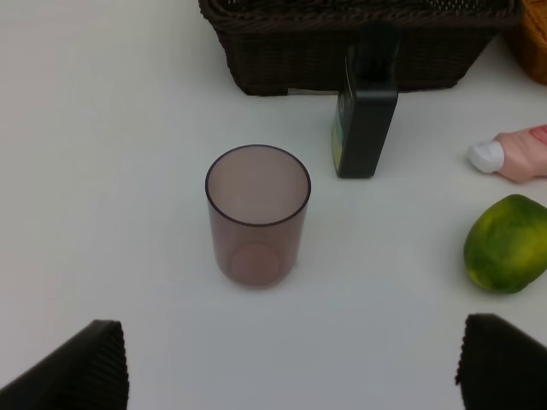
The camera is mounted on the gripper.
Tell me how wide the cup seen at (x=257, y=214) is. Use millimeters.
Probably around 70 millimeters.
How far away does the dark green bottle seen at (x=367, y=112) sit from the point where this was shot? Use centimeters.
43 centimeters.
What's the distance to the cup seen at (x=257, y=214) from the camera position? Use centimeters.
40 centimeters, roughly.
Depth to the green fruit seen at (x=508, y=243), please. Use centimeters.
40 centimeters, roughly.
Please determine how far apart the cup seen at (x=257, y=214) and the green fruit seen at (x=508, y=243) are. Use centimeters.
Approximately 19 centimeters.
